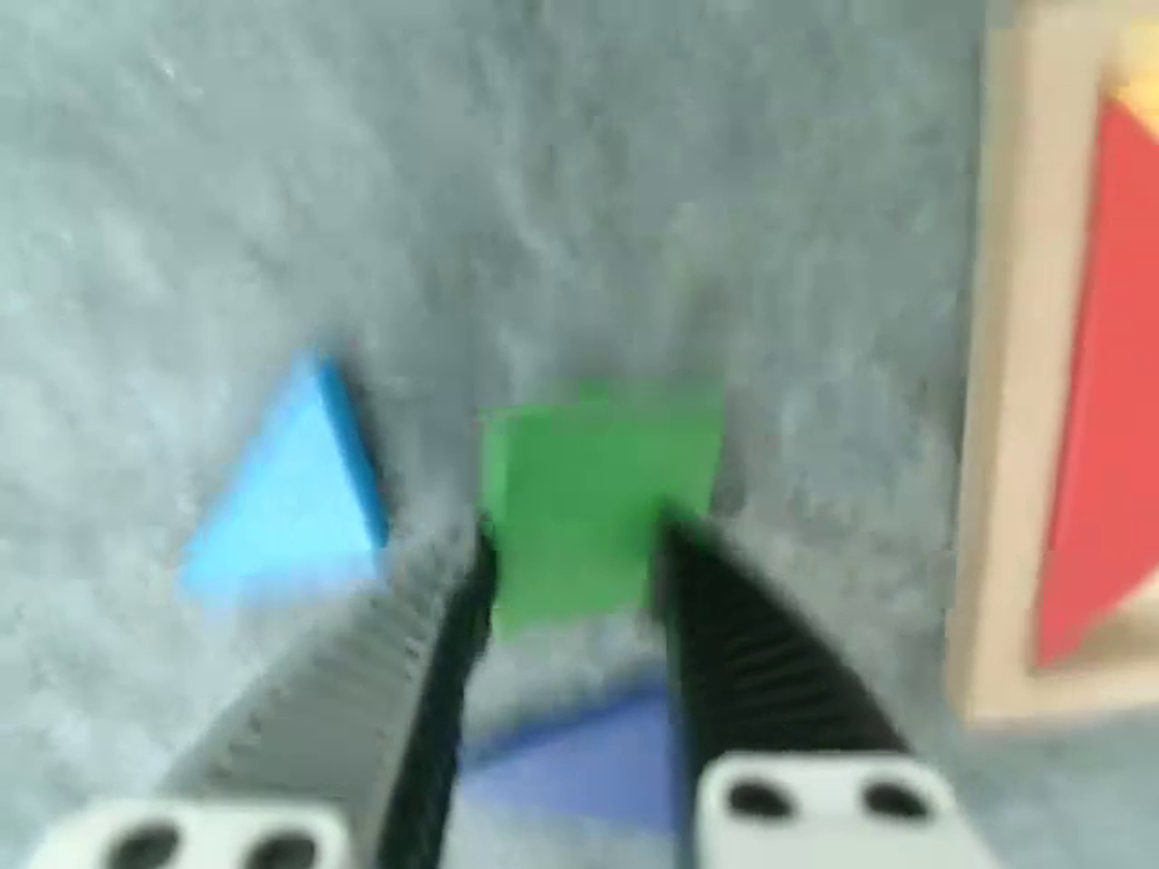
the light blue triangle real width ... 1.0 inches.
